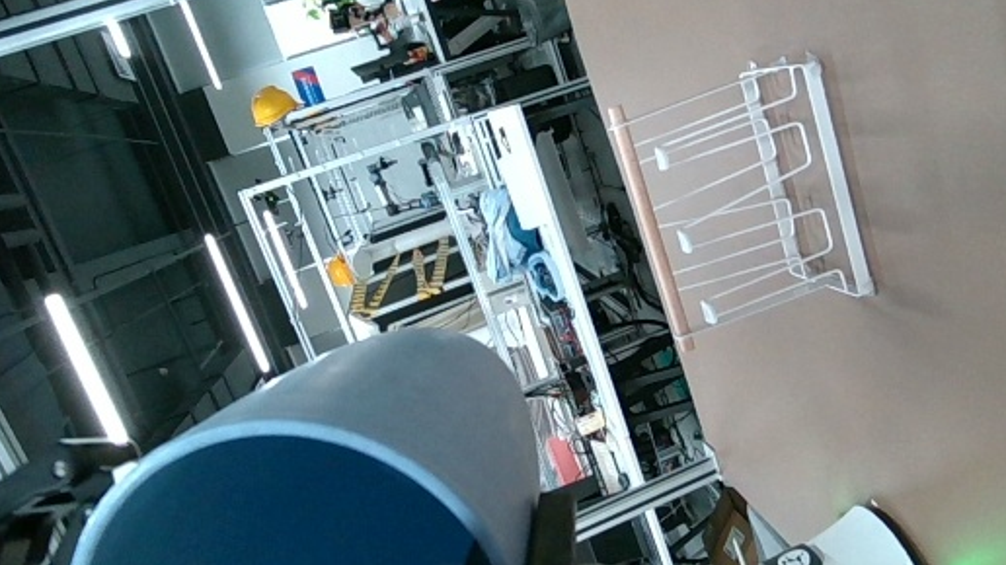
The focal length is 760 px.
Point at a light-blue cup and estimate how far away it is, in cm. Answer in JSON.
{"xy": [351, 480], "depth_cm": 20.4}
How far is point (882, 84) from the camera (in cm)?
59.6
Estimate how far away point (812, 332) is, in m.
0.878
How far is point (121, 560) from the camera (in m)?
0.130
